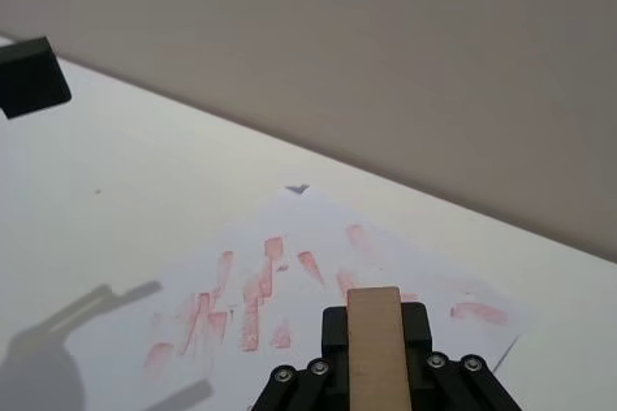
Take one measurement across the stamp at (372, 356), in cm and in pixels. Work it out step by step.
True size: about 1.6 cm
Opposite edges: (349, 358), (407, 355)
Apparent size = sqrt((407 - 349)^2 + (358 - 355)^2) = 58 px
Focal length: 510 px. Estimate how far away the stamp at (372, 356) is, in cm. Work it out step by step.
Distance from the camera = focal length * true size / apparent size = 510 * 1.6 / 58 = 14.1 cm
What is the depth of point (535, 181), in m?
0.391
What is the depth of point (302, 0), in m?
0.418
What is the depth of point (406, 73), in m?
0.403
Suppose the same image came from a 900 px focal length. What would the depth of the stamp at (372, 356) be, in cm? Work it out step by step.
Distance from the camera = focal length * true size / apparent size = 900 * 1.6 / 58 = 24.8 cm
